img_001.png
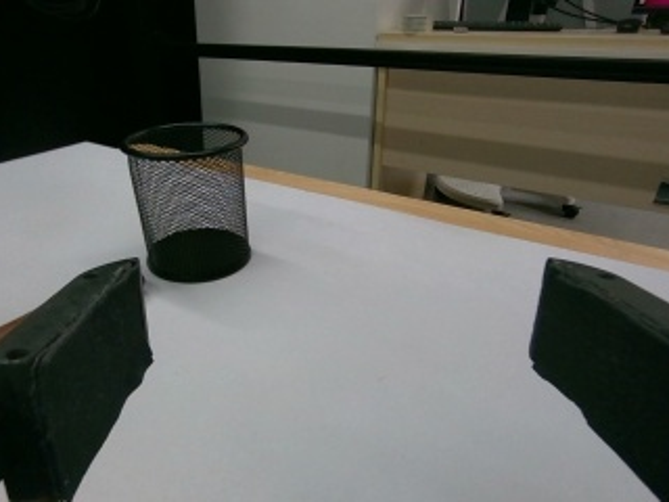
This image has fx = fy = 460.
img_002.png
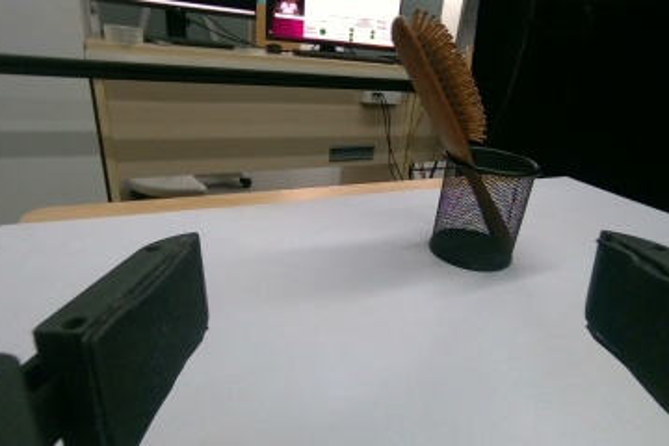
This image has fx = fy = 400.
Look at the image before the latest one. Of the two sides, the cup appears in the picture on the left.
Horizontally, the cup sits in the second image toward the right.
